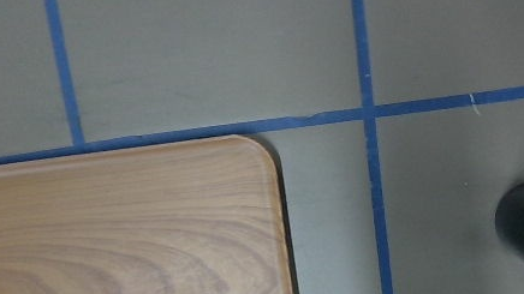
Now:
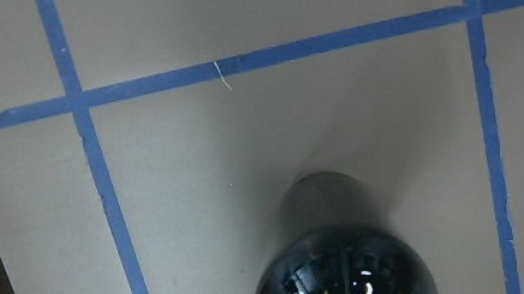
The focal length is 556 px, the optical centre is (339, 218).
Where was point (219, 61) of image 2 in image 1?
[473, 94]
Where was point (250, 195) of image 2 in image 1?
[478, 193]
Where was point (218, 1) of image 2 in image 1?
[480, 52]
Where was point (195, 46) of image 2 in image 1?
[458, 82]
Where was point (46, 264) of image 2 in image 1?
[321, 228]
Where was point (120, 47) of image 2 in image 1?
[406, 77]
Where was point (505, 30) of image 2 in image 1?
out of view
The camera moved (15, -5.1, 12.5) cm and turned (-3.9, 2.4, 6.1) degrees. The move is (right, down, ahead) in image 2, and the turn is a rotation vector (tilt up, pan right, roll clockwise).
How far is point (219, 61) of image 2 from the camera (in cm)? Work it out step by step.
Same point in image 1: (473, 94)
Lens distortion: small
Corrected for the turn = (473, 94) rotated by (3.9, -2.4, -6.1) degrees = (435, 42)
Parallax in x = 435 - 219 = 216 px
Pixels from centre = 435 - 339 = 96 px
Depth = (focal length * move right - pixels from centre * move ahead) / parallax = (556 * 15 - 96 * 12.5) / 216 = (8340 - 1200) / 216 = 7140 / 216 = 33.1 cm
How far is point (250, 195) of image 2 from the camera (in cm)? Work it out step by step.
Same point in image 1: (478, 193)
Lens distortion: small
Corrected for the turn = (478, 193) rotated by (3.9, -2.4, -6.1) degrees = (449, 142)
Parallax in x = 449 - 250 = 199 px
Pixels from centre = 449 - 339 = 110 px
Depth = (focal length * move right - pixels from centre * move ahead) / parallax = (556 * 15 - 110 * 12.5) / 199 = (8340 - 1375) / 199 = 6965 / 199 = 35.0 cm
